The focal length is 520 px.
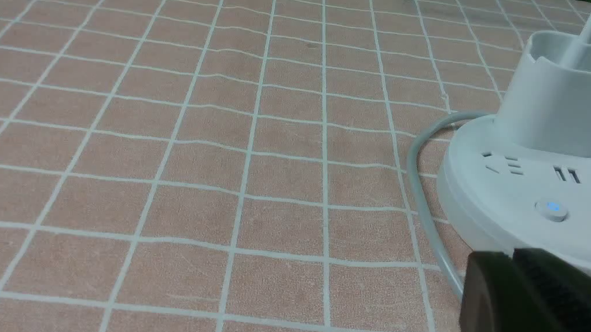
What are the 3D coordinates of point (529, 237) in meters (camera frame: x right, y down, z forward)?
(0.119, 0.036, 0.265)

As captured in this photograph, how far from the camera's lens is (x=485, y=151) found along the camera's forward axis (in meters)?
0.312

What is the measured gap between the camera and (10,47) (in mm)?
397

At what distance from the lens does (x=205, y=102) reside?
14.65 inches

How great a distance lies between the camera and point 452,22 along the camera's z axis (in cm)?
53.0

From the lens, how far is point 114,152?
0.321 m

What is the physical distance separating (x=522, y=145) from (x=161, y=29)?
0.301m

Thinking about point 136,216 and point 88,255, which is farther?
point 136,216

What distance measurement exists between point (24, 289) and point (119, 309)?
1.76 inches

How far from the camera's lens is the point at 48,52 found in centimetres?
39.7

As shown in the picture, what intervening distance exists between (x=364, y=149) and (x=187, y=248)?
0.140 metres

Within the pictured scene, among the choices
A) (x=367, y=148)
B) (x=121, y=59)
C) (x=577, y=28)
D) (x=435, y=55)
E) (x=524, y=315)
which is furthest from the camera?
(x=577, y=28)

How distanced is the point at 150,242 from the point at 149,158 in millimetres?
67

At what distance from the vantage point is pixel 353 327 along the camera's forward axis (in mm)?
247

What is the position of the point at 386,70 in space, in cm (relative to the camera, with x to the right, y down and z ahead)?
(7.7, -8.1, 43.8)

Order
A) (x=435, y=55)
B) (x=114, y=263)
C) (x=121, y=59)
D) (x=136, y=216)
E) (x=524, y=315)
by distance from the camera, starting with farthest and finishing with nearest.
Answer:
1. (x=435, y=55)
2. (x=121, y=59)
3. (x=136, y=216)
4. (x=114, y=263)
5. (x=524, y=315)

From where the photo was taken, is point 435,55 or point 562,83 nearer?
point 562,83

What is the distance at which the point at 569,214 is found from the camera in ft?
0.911

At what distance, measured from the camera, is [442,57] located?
46.9 centimetres

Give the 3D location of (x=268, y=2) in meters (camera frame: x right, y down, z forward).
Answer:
(-0.026, -0.161, 0.512)

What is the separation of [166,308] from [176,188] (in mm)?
80

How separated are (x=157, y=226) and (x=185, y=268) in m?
0.032
